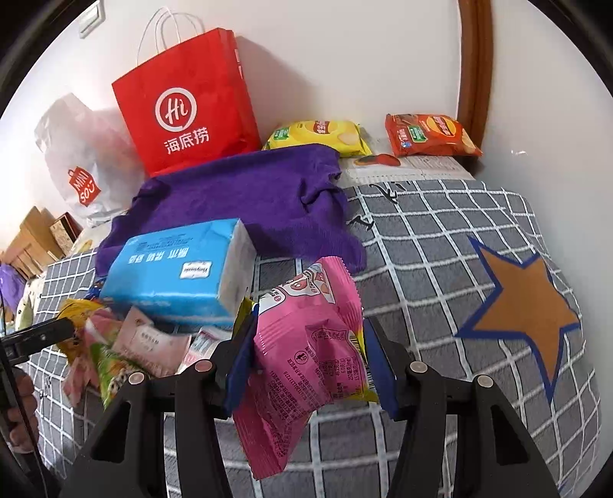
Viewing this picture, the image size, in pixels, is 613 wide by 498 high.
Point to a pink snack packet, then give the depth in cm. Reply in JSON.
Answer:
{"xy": [306, 344], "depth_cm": 9.5}

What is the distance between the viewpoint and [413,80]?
1.134 feet

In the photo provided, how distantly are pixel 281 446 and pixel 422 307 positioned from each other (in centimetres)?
15.2

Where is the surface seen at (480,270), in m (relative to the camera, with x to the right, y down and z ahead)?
(0.170, 0.009, 0.194)

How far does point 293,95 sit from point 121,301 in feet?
1.460

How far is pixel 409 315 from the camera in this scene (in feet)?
0.585

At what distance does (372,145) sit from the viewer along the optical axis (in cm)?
41.9

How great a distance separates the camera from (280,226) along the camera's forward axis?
220 mm

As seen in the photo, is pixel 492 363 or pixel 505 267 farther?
pixel 505 267

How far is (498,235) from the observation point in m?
0.224

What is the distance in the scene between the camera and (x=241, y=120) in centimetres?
32.3

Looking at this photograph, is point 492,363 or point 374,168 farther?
point 374,168

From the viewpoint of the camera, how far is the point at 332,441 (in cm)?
12.2

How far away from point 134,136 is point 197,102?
0.152m

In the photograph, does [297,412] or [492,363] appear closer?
[297,412]

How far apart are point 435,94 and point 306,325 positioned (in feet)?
1.774

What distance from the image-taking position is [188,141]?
337mm

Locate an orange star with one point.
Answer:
[524,302]

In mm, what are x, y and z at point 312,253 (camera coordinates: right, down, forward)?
(1, -7, 228)
